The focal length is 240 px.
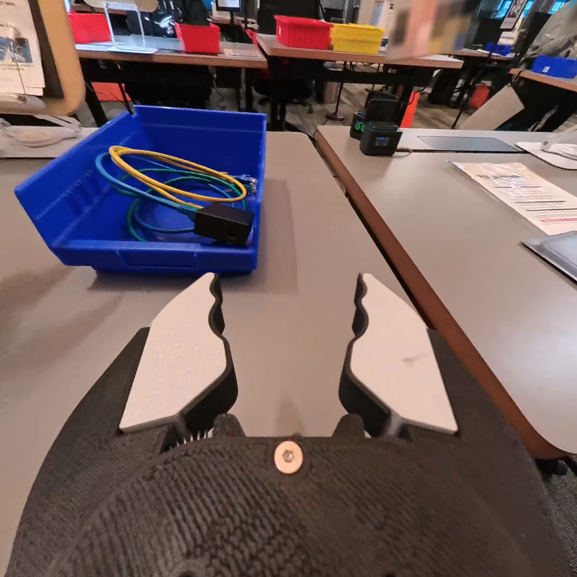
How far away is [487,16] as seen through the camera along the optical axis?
12.476 feet

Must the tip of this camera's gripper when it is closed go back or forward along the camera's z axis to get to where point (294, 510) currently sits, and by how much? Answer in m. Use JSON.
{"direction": "back", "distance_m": 0.102}

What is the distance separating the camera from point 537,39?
2.330m

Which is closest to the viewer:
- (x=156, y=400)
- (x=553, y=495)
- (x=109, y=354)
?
(x=156, y=400)

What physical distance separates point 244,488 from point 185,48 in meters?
1.955

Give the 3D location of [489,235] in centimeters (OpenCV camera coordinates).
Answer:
(30.9, -8.2, 37.3)

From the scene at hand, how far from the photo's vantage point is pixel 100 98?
2661mm

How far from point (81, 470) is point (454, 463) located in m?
0.080

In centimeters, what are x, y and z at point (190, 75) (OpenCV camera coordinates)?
(-56.3, -122.1, 139.0)

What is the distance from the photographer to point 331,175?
0.504 metres

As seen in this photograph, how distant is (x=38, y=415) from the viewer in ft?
0.622

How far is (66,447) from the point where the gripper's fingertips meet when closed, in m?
0.112

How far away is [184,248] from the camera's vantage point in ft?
0.819

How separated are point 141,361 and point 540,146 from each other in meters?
1.005

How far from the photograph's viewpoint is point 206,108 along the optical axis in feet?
5.939

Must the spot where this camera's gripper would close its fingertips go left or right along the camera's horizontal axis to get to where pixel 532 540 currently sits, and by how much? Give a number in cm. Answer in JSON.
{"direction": "right", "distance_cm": 4.3}

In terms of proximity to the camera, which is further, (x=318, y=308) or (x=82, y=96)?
(x=82, y=96)

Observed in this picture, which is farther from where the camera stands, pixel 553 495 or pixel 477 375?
pixel 553 495

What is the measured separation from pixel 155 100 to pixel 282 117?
1051 millimetres

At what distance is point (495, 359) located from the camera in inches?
9.17

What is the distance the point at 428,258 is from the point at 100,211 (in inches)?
16.85

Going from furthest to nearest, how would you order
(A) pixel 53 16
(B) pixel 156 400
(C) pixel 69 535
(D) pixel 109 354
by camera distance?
1. (A) pixel 53 16
2. (D) pixel 109 354
3. (B) pixel 156 400
4. (C) pixel 69 535

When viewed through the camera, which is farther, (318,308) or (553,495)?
(553,495)

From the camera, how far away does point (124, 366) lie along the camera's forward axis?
0.074m

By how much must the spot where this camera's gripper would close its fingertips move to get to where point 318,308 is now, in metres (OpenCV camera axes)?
(0.034, 0.031, 0.133)

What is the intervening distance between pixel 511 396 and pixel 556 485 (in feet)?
3.995

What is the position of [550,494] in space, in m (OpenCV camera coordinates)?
(0.932, 0.735, 0.862)
